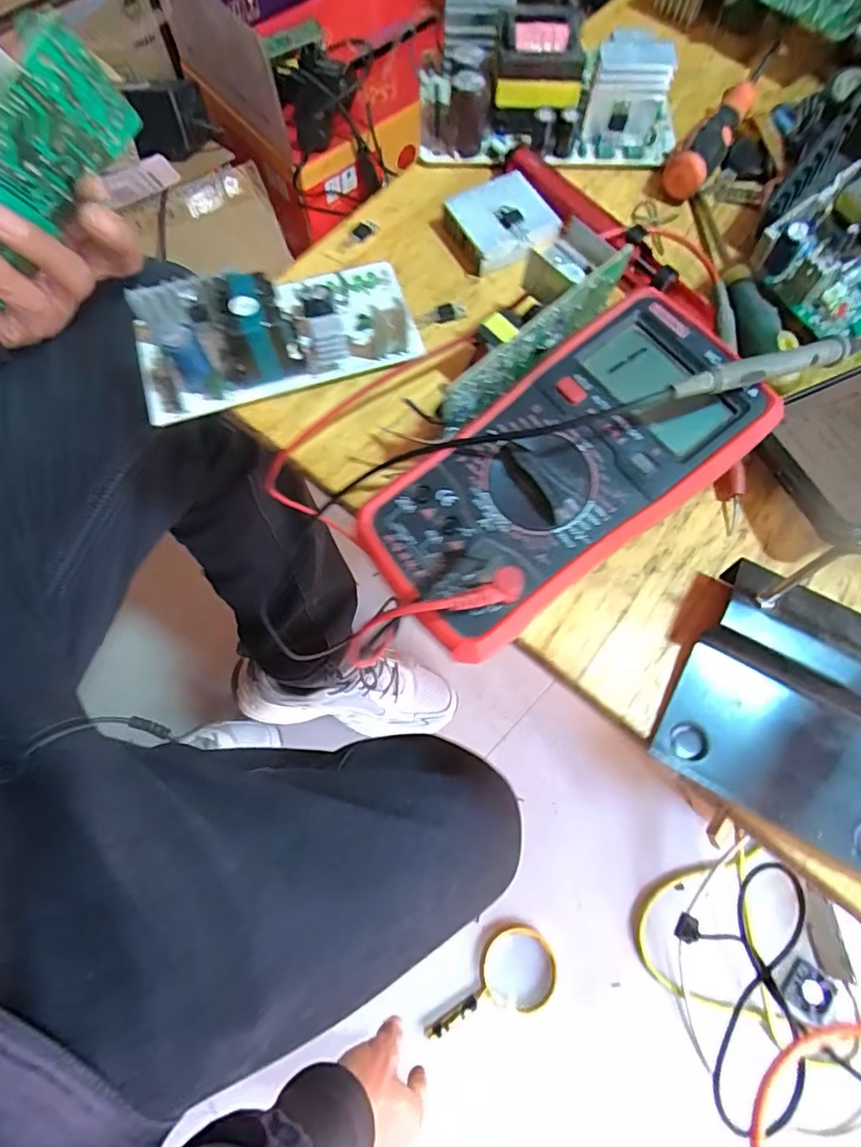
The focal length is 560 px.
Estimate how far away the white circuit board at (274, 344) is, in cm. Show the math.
Opposite edges: (139, 365), (410, 312)
Actual size across the view: about 14.5 cm
Apparent size = sqrt((410 - 139)^2 + (365 - 312)^2) = 276 px
Depth = focal length * actual size / apparent size = 560 * 14.5 / 276 = 29.4 cm
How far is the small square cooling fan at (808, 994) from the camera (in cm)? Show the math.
Opposite edges: (785, 972), (830, 1013)
Actual size across the view: about 7.4 cm
Apparent size = sqrt((830 - 785)^2 + (1013 - 972)^2) = 61 px
Depth = focal length * actual size / apparent size = 560 * 7.4 / 61 = 67.9 cm
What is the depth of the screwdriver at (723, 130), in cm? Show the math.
Opposite edges: (780, 40), (661, 194)
Actual size across the view: about 12.6 cm
Apparent size = sqrt((780 - 661)^2 + (194 - 40)^2) = 195 px
Depth = focal length * actual size / apparent size = 560 * 12.6 / 195 = 36.2 cm
